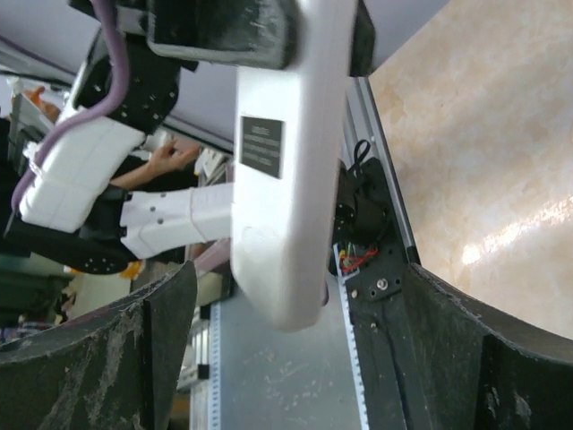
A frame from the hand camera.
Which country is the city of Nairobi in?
Kenya
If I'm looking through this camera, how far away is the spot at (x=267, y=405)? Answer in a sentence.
The camera is separated from the spot at (x=267, y=405) by 0.601 m.
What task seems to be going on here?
Possibly handling a white object; it's unclear
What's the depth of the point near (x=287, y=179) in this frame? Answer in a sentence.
The z-distance from the camera to the point near (x=287, y=179) is 0.113 m.
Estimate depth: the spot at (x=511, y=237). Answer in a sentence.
The spot at (x=511, y=237) is at a depth of 0.370 m.
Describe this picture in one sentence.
A tilted close-up view from a robot's wrist shows two dark gripper fingers near a rounded white object with a dark rectangle on it, with white and black robot arm parts, a purple cable and a person's hand in the background.
